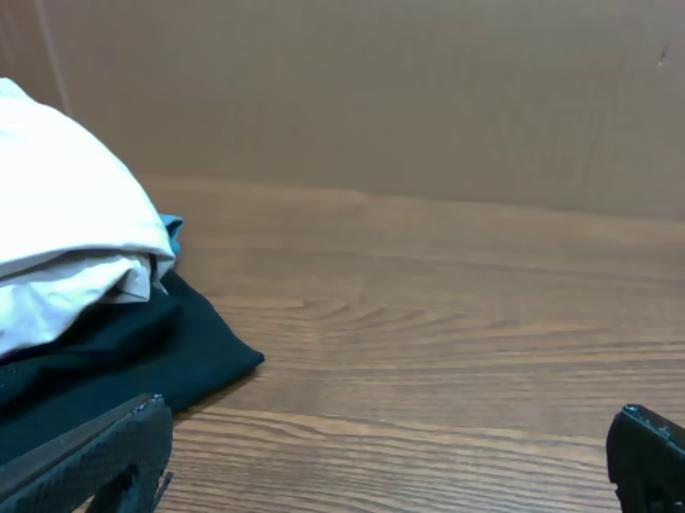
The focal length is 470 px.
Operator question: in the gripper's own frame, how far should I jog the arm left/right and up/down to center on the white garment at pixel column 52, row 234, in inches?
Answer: left by 7.1, down by 0.9
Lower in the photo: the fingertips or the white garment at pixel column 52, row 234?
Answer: The fingertips
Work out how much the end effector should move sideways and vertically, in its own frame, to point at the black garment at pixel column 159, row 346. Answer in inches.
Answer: left by 5.9, down by 4.2
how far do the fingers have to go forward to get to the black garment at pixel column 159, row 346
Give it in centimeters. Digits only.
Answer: 16.6
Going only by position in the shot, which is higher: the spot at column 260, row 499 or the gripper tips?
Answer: The gripper tips
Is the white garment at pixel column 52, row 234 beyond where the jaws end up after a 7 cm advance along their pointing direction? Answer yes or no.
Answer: Yes
